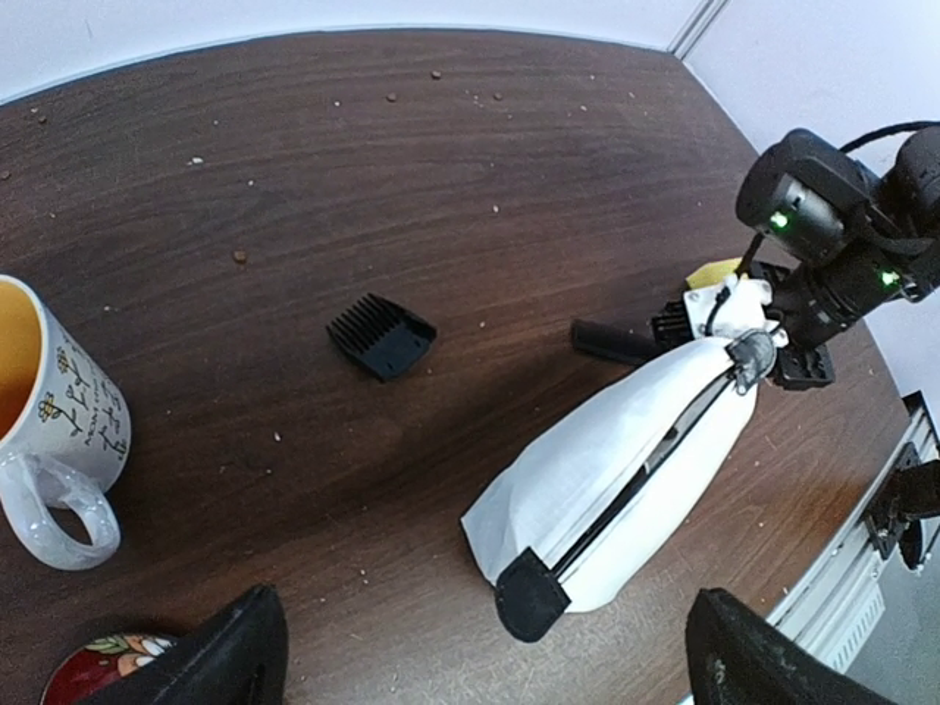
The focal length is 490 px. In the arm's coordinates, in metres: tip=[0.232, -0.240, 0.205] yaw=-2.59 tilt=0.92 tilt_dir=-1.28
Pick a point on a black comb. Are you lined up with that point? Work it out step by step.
Black comb: at (376, 331)
Spot straight below the gripper: (378, 599)
Gap right in the image ≈ -0.017 m
Gap up in the image ≈ 0.168 m
Image right, in the arm's axes = (cos(yaw), sin(yaw)) = (cos(-2.59), sin(-2.59)) = (-0.852, -0.524)
Image up, in the arm's axes = (-sin(yaw), cos(yaw)) = (0.524, -0.852)
Move = gap right × image right + gap up × image up = -0.017 × (-0.852, -0.524) + 0.168 × (0.524, -0.852) = (0.103, -0.134) m
Target = tip + move = (0.232, -0.240) + (0.103, -0.134) = (0.335, -0.374) m
Length of the move = √(0.103² + (-0.134)²) = 0.169 m
Lined up (within 0.02 m)? 0.169 ≥ 0.02, so no
